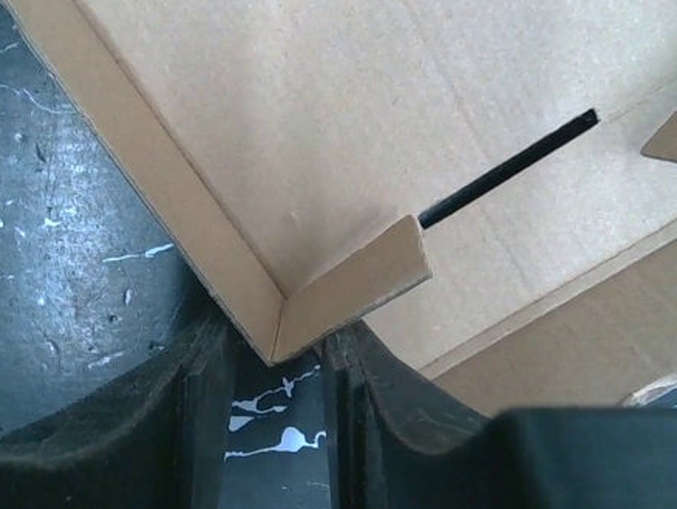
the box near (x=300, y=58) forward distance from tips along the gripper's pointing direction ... 4.7 cm.
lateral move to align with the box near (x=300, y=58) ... Right 0.7 cm.
